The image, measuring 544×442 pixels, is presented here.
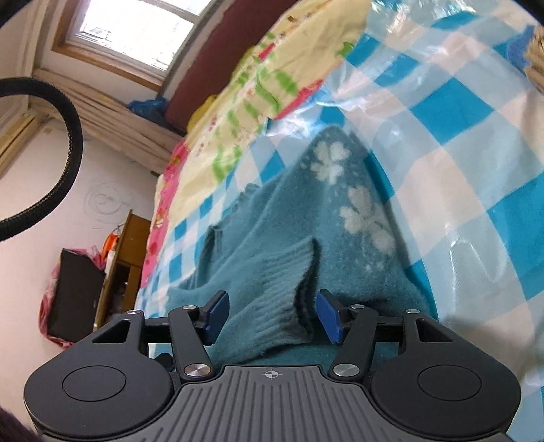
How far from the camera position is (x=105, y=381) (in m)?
0.043

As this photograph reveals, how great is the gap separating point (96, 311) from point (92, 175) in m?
1.256

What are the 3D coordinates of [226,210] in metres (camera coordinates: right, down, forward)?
(-0.078, -0.037, 0.420)

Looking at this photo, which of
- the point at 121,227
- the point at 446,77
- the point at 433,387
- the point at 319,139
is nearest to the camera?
the point at 433,387

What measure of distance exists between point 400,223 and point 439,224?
0.031 metres

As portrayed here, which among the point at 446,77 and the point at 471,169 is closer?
the point at 471,169

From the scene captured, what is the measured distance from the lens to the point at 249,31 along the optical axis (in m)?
1.383

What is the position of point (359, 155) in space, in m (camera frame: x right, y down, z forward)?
(0.077, -0.069, 0.211)

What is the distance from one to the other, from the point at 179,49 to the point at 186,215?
189.9 centimetres

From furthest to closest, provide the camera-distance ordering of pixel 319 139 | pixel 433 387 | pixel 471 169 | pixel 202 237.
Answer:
pixel 202 237, pixel 319 139, pixel 471 169, pixel 433 387

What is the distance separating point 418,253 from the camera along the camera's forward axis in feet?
0.452

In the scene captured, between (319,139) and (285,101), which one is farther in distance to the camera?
(285,101)

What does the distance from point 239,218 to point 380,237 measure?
229 millimetres

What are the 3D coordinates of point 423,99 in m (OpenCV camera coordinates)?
(0.123, -0.109, 0.160)

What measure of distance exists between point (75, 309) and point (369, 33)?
1935 mm

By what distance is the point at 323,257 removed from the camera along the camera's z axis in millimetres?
184

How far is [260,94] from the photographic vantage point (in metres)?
0.445

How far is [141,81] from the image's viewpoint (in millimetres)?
1761

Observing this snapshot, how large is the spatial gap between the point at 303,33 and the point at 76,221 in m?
2.111

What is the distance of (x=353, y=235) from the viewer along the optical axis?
16.5cm

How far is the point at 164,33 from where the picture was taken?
155.2cm

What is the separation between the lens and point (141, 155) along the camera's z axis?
208.1cm

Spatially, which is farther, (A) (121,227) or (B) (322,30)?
(A) (121,227)
